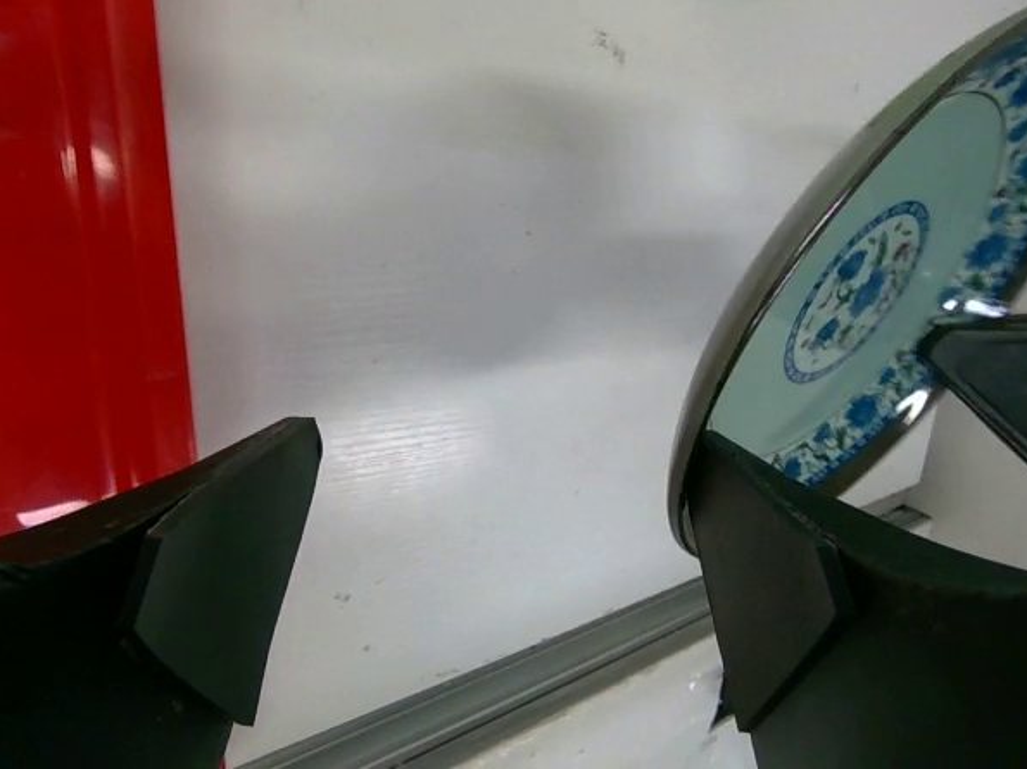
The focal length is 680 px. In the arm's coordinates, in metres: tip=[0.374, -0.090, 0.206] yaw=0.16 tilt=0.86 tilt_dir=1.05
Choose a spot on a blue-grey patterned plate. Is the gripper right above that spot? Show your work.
Blue-grey patterned plate: at (924, 226)
Where the gripper would land: (255, 311)
Gap right in the image ≈ 0.116 m
Gap up in the image ≈ 0.044 m
Image right, in the arm's axes = (cos(yaw), sin(yaw)) = (cos(0.16), sin(0.16)) = (0.987, 0.159)
Image up, in the arm's axes = (-sin(yaw), cos(yaw)) = (-0.159, 0.987)
Move = gap right × image right + gap up × image up = 0.116 × (0.987, 0.159) + 0.044 × (-0.159, 0.987) = (0.107, 0.062) m
Goal = tip + move = (0.374, -0.090) + (0.107, 0.062) = (0.481, -0.028) m
Length of the move = √(0.107² + 0.062²) = 0.124 m
Lined up (within 0.02 m)? 0.124 ≥ 0.02, so no
